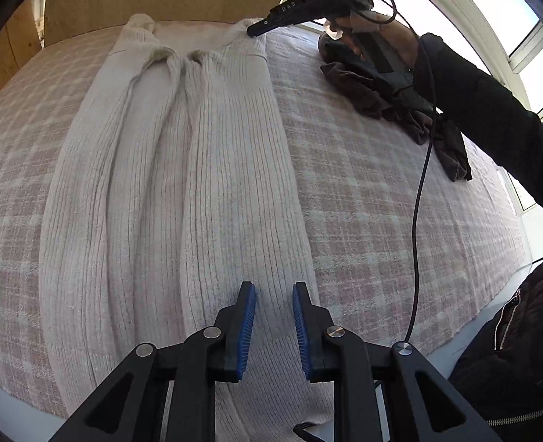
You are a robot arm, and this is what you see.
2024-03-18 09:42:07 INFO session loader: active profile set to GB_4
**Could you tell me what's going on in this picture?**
A pale, wrinkled piece of fabric lies on a faintly checked surface, with black gripper fingers close to the camera and a dark-sleeved arm holding another device at the far end.

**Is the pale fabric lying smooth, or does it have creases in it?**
It has long creases and folds running along it.

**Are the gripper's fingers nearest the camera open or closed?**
The gripper is open.

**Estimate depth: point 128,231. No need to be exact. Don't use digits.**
thirteen centimetres

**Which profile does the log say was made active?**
The active profile is GB_4.

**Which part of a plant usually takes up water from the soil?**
The roots

